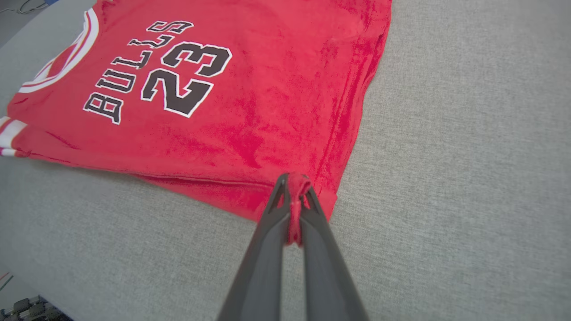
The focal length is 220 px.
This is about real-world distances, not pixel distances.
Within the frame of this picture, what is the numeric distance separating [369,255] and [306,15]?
24.3cm

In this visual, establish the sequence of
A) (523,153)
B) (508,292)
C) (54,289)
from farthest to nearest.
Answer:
(54,289), (523,153), (508,292)

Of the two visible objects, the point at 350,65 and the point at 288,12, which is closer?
the point at 350,65

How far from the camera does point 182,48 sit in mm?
249

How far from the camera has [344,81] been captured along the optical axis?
19.1 cm

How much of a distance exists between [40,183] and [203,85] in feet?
0.677

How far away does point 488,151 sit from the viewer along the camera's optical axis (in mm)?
155

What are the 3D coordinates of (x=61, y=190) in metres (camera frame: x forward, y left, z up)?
(0.213, 0.225, -0.032)

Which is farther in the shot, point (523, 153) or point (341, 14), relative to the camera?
point (341, 14)

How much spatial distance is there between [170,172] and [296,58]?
0.514ft

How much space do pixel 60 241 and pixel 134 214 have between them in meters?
0.087

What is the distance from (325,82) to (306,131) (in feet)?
0.171

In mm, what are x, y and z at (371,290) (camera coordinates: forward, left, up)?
(137, -55, -83)

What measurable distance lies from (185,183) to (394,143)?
0.171 metres

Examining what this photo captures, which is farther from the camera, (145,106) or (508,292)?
(145,106)

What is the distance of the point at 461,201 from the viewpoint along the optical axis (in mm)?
145

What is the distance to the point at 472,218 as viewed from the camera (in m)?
0.140

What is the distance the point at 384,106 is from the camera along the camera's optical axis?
18.2 cm

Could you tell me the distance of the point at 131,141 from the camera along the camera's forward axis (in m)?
0.207

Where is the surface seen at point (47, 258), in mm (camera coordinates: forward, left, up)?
(195, 224, -94)

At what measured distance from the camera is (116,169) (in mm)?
197

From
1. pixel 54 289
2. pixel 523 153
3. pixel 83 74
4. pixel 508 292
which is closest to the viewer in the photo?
pixel 508 292

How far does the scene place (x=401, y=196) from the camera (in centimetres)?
15.3
